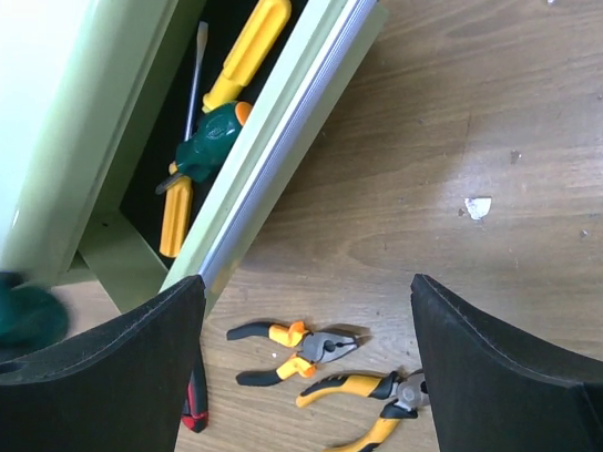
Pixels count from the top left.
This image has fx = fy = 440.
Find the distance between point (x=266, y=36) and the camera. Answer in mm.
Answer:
243
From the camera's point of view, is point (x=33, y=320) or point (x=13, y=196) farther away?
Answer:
point (x=13, y=196)
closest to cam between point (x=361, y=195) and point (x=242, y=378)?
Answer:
point (x=361, y=195)
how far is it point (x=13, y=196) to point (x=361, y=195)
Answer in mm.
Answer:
221
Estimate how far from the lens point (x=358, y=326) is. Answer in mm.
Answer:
334
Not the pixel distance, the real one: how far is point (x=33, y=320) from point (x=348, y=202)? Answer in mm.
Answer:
218
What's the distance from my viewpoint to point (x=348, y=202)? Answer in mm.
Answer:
333
